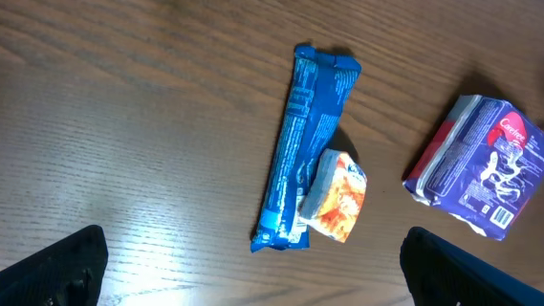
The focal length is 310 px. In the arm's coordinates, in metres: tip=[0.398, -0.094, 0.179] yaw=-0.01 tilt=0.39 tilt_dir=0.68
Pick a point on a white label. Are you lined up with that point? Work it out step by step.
White label: pixel (498, 212)
Where the gripper would land: (184, 129)
Gap right in the image: about 0.319 m
Gap up in the image: about -0.094 m
Image right, in the arm's axes = (cos(yaw), sin(yaw)) = (cos(-0.01), sin(-0.01)) = (1.000, -0.010)
Image up, in the arm's axes = (-sin(yaw), cos(yaw)) = (0.010, 1.000)
Move = gap right * image right + gap up * image up = 0.319 * (1.000, -0.010) + (-0.094) * (0.010, 1.000) = (0.318, -0.097) m
Goal = tip + move = (0.398, -0.094) + (0.318, -0.097) = (0.716, -0.191) m
Distance to move = sqrt(0.318^2 + (-0.097)^2) = 0.332 m
Lined up (within 0.02 m)? 0.332 >= 0.02, so no
